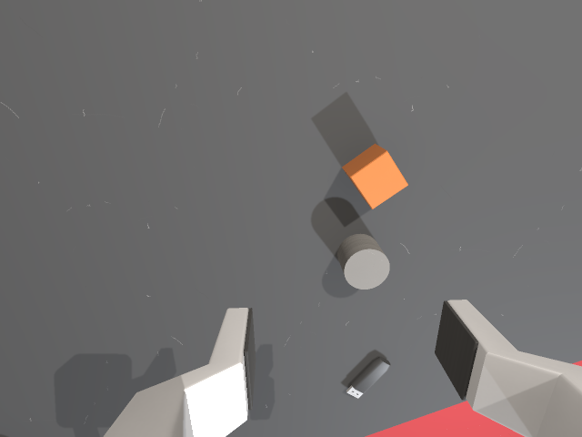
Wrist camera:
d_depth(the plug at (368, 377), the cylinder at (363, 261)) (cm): 6.7
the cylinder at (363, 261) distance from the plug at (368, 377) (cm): 13.5
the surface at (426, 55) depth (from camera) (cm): 22.7
